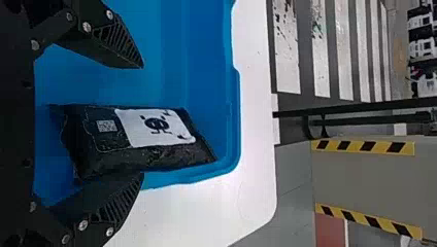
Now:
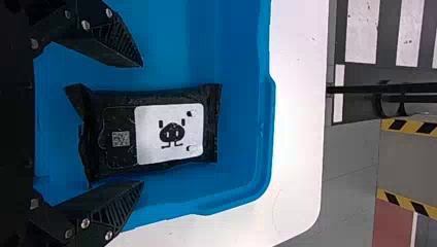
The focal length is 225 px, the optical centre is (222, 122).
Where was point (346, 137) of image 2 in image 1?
[285, 157]
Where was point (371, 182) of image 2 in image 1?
[309, 198]
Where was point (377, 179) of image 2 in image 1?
[314, 195]
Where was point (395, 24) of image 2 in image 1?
[310, 63]
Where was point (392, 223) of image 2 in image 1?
[329, 235]
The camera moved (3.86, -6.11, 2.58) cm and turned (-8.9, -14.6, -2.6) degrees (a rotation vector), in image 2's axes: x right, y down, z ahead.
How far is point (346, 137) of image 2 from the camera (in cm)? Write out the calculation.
Same point in image 1: (285, 157)
Lens distortion: small
Without the rotation = (285, 157) rotated by (8.9, 14.6, 2.6) degrees = (351, 128)
Disparity in y = 128 − 137 = -9 px, too small to triangulate
Depth ≈ 168.0 cm
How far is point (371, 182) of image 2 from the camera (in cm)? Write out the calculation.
Same point in image 1: (309, 198)
Lens distortion: small
Without the rotation = (309, 198) rotated by (8.9, 14.6, 2.6) degrees = (375, 174)
Disparity in y = 174 − 182 = -8 px, too small to triangulate
Depth ≈ 192.0 cm
